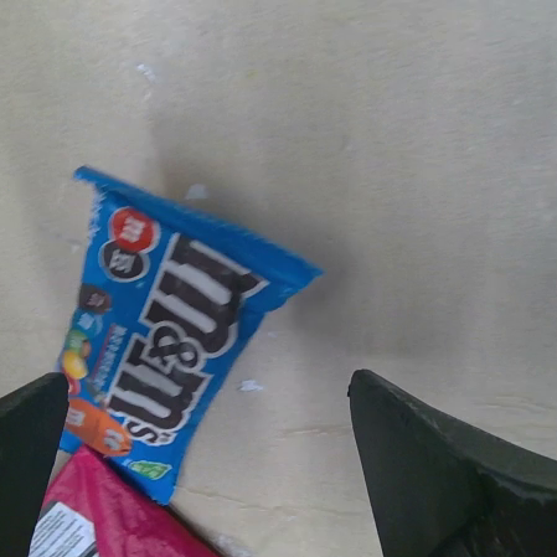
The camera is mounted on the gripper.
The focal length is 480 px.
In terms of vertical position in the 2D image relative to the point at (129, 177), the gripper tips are further down.
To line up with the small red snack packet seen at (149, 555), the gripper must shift left.
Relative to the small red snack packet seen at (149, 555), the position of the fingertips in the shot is higher.
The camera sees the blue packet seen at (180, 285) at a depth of 13 cm.
